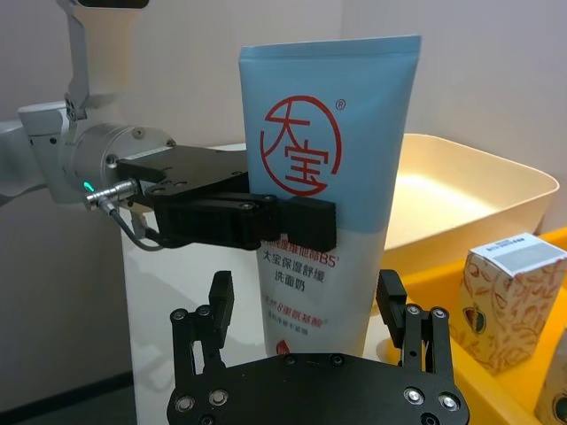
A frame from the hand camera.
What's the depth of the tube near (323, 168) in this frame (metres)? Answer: In this image, the depth of the tube near (323, 168) is roughly 0.120 metres.
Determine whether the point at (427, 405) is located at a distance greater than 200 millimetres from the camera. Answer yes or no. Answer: No
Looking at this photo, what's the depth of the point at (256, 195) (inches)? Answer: The distance between the lens and the point at (256, 195) is 5.4 inches.
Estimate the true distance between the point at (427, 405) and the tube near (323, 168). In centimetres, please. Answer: The tube near (323, 168) lies at a distance from the point at (427, 405) of about 8.1 centimetres.
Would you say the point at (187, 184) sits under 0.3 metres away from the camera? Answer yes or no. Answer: Yes
